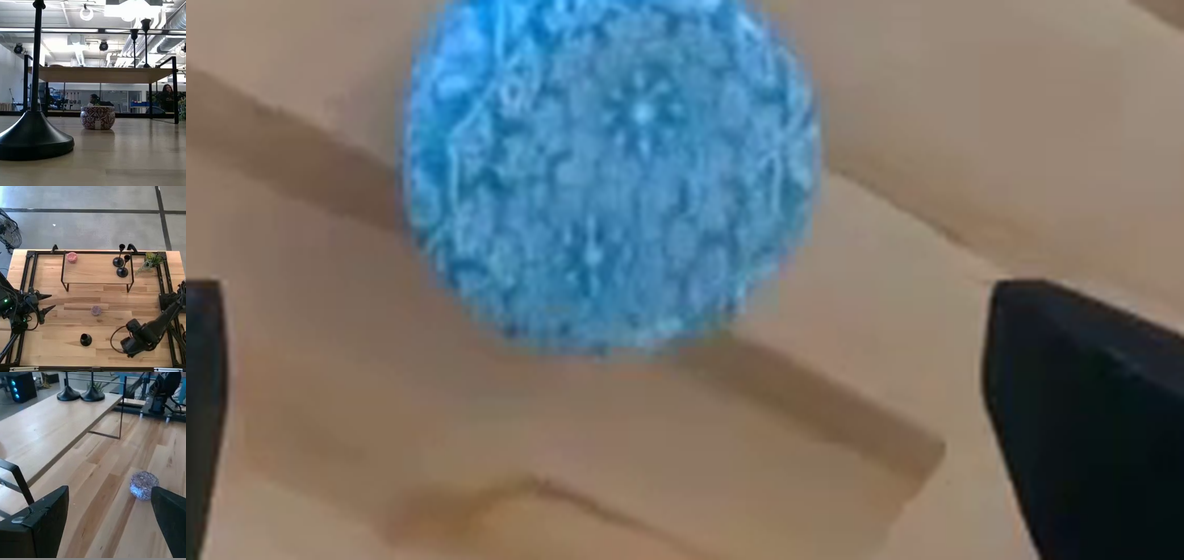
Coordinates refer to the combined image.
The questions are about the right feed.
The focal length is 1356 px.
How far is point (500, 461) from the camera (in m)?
0.269
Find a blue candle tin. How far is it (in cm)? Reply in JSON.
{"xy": [610, 140], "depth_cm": 20.1}
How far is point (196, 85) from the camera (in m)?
0.237
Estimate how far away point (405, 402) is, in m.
0.263
